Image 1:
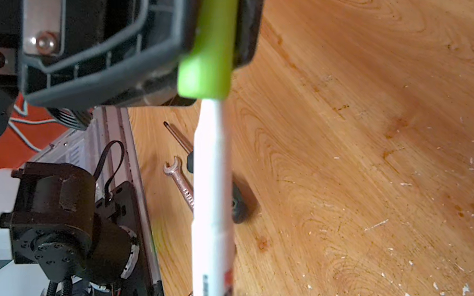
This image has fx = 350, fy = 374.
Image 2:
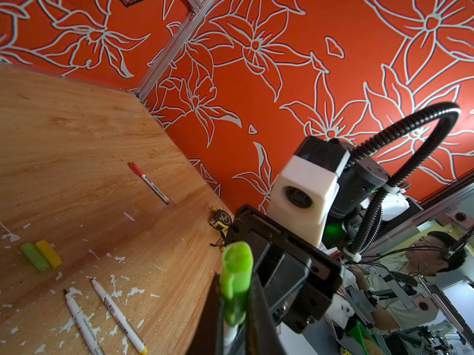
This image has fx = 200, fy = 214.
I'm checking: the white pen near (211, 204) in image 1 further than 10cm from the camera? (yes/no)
No.
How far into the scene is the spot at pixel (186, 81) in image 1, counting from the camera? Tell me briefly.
About 7.0cm.
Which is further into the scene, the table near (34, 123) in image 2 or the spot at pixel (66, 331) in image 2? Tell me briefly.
I'd go with the table near (34, 123) in image 2.
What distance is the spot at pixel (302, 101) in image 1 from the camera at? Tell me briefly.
42.2cm from the camera.
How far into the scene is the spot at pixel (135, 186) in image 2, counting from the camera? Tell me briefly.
I'd say 48.9cm.
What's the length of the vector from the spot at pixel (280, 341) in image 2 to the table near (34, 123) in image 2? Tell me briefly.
Best guess: 55.0cm.
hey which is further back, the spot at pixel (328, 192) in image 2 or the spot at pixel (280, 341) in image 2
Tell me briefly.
I think the spot at pixel (328, 192) in image 2.
